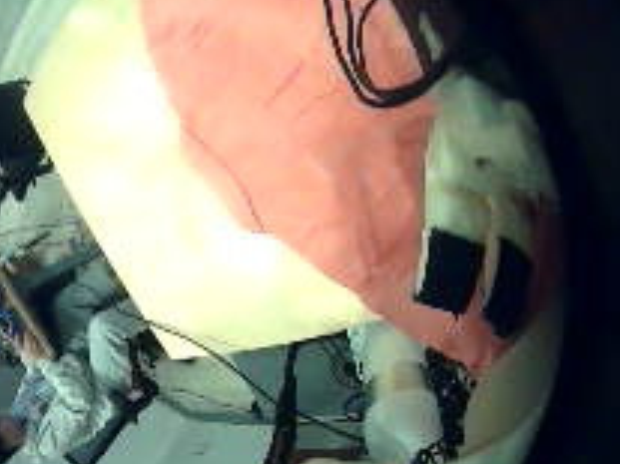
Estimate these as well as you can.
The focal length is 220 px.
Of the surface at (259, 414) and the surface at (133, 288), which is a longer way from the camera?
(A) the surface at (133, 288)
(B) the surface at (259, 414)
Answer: B
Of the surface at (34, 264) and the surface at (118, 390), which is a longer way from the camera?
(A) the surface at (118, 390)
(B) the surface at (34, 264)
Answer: B
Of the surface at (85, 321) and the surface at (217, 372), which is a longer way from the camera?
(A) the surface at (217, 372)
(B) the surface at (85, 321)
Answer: A
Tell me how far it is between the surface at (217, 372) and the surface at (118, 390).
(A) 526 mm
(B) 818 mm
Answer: B
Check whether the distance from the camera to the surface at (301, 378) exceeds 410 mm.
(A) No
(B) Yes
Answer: B
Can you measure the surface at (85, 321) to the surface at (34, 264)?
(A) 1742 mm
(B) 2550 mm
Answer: A
